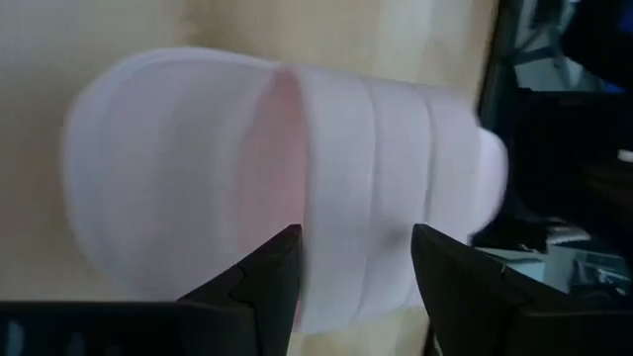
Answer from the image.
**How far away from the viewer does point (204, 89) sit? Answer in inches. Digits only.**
3.7

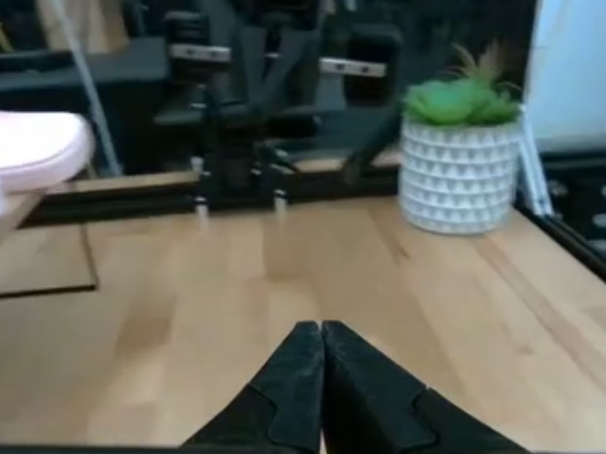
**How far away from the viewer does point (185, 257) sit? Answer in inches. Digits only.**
23.6

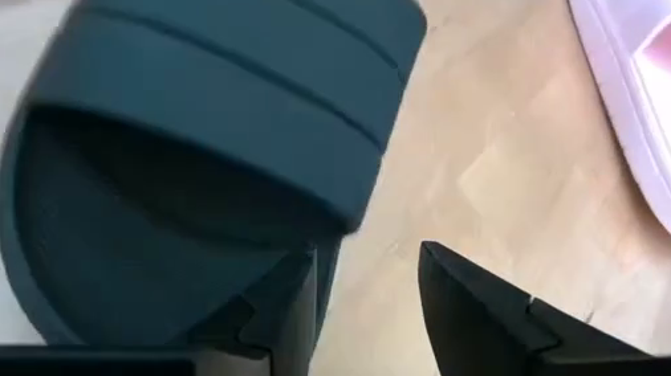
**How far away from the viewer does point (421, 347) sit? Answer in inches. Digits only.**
6.4

